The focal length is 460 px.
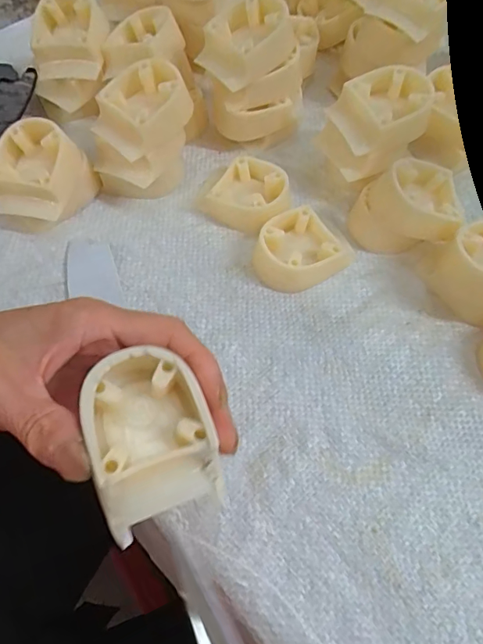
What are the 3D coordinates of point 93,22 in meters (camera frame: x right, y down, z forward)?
(-0.103, -0.208, 0.321)

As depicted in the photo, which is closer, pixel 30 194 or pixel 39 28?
pixel 30 194

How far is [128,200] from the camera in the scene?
0.328 m

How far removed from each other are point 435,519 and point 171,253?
218mm

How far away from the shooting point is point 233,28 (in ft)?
1.038

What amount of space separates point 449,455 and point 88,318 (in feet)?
0.650

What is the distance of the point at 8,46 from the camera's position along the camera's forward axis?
0.396 m

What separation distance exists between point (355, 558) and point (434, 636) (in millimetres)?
45

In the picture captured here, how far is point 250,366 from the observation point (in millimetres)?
271

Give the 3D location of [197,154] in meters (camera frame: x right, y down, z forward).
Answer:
(-0.033, -0.125, 0.346)

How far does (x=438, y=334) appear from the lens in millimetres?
283

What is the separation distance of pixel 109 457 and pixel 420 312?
208 millimetres

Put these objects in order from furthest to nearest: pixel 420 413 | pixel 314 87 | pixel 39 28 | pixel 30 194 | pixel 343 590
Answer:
pixel 314 87, pixel 39 28, pixel 30 194, pixel 420 413, pixel 343 590

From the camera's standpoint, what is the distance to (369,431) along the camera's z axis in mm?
255

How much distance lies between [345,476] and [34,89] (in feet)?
1.148

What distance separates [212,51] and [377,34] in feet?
0.393

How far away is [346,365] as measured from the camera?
0.272 m

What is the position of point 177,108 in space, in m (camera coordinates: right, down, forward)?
(-0.040, -0.134, 0.291)

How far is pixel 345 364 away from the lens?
0.272 metres

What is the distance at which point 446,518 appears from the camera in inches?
9.31

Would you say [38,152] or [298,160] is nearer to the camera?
[38,152]

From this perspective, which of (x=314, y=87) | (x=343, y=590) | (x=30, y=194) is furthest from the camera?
(x=314, y=87)
